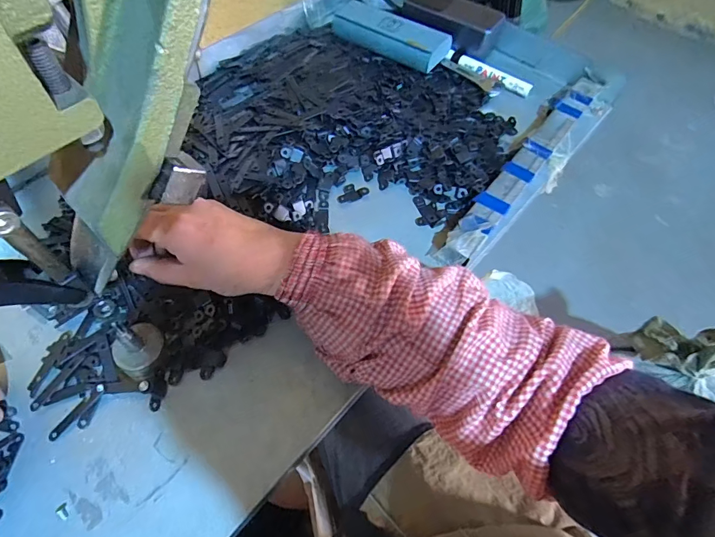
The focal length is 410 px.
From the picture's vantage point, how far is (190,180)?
187 mm

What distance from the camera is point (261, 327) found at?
35.4 cm

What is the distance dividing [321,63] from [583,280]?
1260mm

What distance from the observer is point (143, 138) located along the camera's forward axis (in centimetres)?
16.4

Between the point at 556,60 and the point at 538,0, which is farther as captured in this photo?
the point at 538,0

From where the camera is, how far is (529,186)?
449mm

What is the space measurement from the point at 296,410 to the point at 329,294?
4.16 inches

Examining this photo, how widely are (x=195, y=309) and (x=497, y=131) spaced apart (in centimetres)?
39.3

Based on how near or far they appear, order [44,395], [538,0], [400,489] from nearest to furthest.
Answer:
1. [44,395]
2. [400,489]
3. [538,0]

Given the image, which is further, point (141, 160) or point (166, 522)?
point (166, 522)

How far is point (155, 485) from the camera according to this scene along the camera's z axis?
11.34 inches

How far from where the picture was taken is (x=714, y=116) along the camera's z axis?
1.79m

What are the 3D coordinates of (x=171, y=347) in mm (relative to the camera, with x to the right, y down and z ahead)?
(-157, 66, 336)

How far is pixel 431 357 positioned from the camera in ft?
1.00

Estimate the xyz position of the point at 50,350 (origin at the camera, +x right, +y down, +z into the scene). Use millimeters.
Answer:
(-258, 69, 326)

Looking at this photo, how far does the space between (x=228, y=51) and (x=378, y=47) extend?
0.20 meters

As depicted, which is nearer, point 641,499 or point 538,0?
point 641,499

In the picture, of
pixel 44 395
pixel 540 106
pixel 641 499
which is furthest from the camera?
pixel 540 106

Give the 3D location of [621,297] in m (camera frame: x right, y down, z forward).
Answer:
(0.851, 0.091, 1.416)

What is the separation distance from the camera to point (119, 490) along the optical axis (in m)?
0.28

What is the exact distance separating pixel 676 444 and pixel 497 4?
1699mm

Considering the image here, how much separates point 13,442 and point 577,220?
157.1 centimetres

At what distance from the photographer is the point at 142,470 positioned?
292 millimetres
